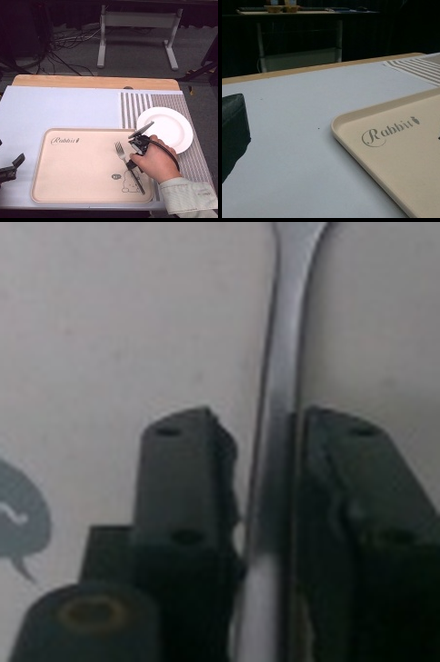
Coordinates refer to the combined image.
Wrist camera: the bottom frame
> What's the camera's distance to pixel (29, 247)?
12.7 cm
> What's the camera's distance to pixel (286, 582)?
10.2 cm
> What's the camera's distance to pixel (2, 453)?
13.3 cm
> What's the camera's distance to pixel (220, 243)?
12.0 cm
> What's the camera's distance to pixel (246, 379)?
12.0 cm
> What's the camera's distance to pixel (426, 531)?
7.6 cm
